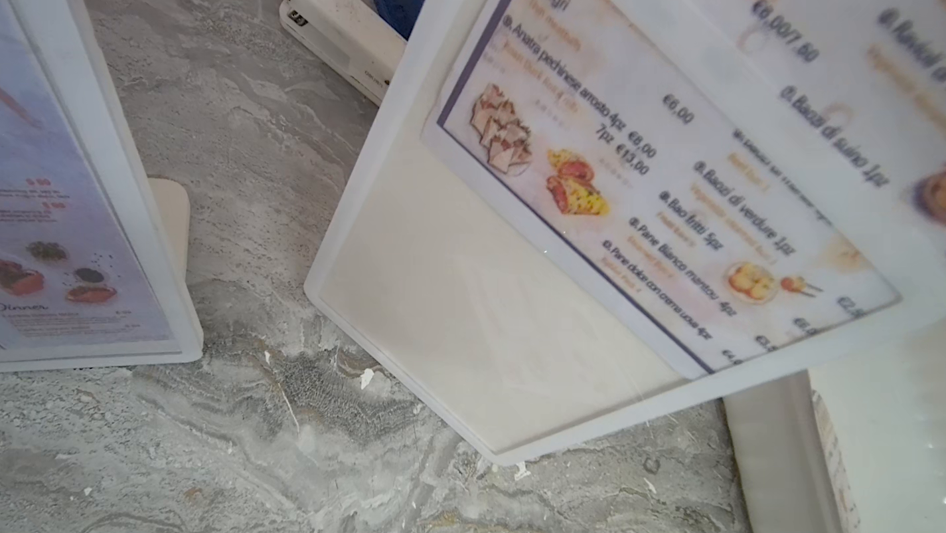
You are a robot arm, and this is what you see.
Query: Determine the distance from the menu at (576, 120) to the DIM SUM INN holder at (456, 286). Use a full sentence.
Result: A straight line from the menu at (576, 120) to the DIM SUM INN holder at (456, 286) would be 3.4 inches long.
Query: how big is the menu at (576, 120) lengthwise
Use a full sentence.
Result: The overall length of the menu at (576, 120) works out to 5.3 inches.
Query: Which is further off, the menu at (576, 120) or the DIM SUM INN holder at (456, 286)? Use a full sentence.
Result: Between the menu at (576, 120) and the DIM SUM INN holder at (456, 286), the one lying at greater depth is the DIM SUM INN holder.
